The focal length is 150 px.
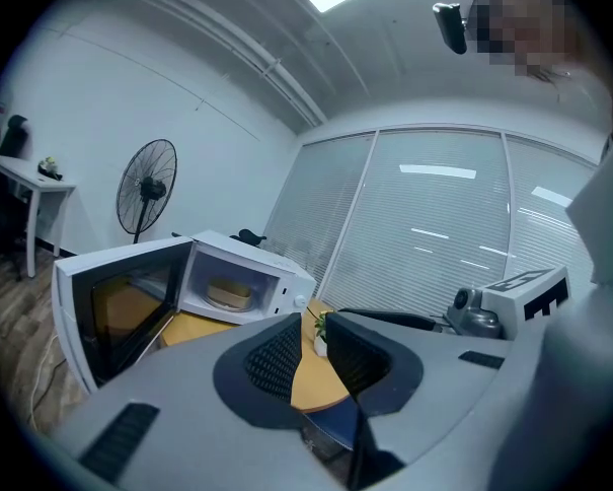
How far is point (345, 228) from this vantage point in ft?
3.809

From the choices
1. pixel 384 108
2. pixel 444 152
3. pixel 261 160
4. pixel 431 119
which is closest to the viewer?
pixel 444 152

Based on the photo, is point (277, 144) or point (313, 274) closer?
point (313, 274)

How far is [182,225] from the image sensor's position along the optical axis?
139.5 centimetres

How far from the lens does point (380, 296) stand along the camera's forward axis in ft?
2.881

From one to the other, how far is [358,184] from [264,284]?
1087mm

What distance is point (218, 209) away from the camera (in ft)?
5.270

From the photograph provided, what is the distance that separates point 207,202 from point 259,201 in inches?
25.40

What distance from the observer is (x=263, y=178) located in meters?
1.873

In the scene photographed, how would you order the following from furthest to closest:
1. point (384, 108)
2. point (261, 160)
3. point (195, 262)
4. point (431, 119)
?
point (261, 160), point (384, 108), point (431, 119), point (195, 262)

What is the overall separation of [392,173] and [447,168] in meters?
0.407

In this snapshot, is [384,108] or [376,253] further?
[384,108]

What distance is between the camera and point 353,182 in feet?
4.068

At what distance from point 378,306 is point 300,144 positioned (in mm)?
2223

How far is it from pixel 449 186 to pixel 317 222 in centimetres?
107.6

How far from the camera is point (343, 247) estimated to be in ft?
3.744

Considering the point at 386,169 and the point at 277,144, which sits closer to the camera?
the point at 386,169

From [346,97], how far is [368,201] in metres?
1.911

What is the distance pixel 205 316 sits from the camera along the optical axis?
1.398 feet

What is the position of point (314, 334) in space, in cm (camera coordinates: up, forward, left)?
(-38.4, 61.1, -3.2)

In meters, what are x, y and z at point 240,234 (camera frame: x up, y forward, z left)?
(0.116, 1.643, 0.740)

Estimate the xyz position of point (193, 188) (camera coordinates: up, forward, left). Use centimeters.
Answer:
(60.4, 138.0, 123.1)

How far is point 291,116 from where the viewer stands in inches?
75.27
